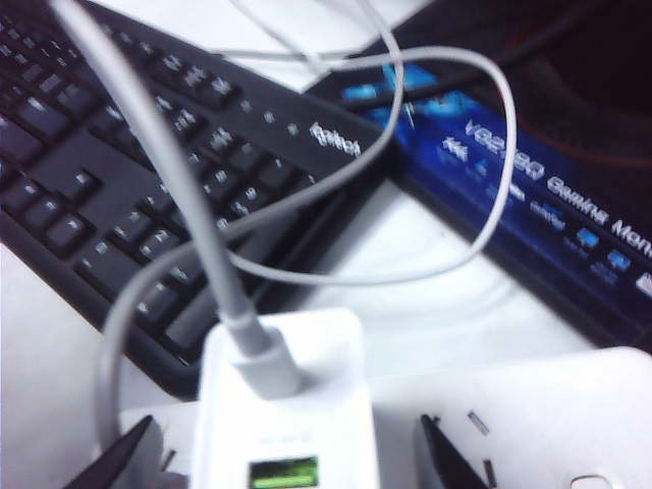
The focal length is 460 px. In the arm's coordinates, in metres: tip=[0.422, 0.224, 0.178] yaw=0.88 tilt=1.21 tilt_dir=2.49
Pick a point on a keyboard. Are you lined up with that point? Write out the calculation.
Keyboard: pixel (89, 214)
Where the gripper would land if lowered vertically: (288, 423)
Error right in the image ≈ -0.109 m
Error up in the image ≈ 0.107 m
Image right, in the arm's axes = (cos(yaw), sin(yaw)) = (cos(0.88), sin(0.88)) = (0.637, 0.771)
Image up, in the arm's axes = (-sin(yaw), cos(yaw)) = (-0.771, 0.637)
Move = error right · image right + error up · image up = -0.109 · (0.637, 0.771) + 0.107 · (-0.771, 0.637) = (-0.152, -0.016) m
New position = tip + move = (0.422, 0.224) + (-0.152, -0.016) = (0.270, 0.208) m
Length of the move = √((-0.152)² + (-0.016)²) = 0.153 m
Lined up (within 0.02 m)? 0.153 ≥ 0.02, so no
